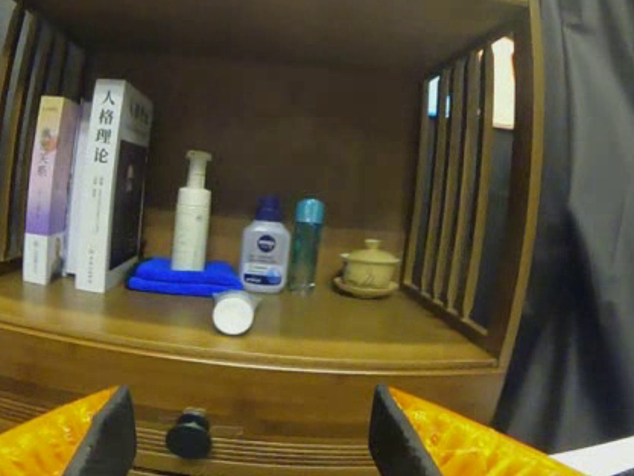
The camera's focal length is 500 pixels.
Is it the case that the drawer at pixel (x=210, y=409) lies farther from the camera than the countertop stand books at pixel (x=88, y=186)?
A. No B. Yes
A
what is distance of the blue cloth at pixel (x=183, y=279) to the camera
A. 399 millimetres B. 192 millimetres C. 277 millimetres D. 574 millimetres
D
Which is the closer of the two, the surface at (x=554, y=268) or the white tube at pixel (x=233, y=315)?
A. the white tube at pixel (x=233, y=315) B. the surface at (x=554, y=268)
A
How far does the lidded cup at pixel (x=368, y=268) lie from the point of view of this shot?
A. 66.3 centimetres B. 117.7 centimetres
A
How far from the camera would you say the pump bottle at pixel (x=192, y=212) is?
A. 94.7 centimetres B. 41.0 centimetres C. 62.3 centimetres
C
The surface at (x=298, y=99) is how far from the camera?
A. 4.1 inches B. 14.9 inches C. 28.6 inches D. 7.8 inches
C
